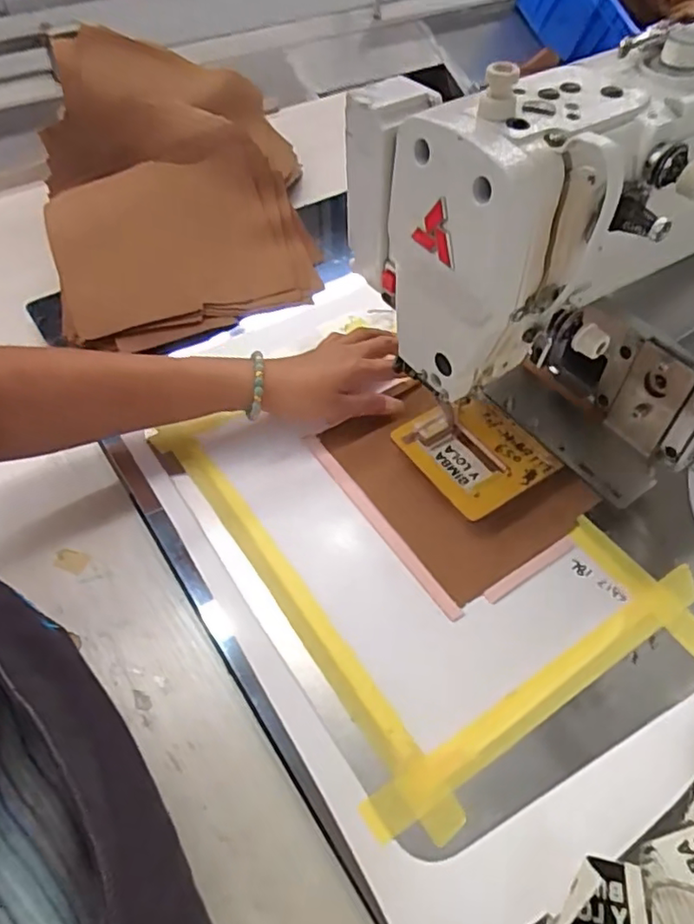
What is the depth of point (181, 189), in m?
0.593
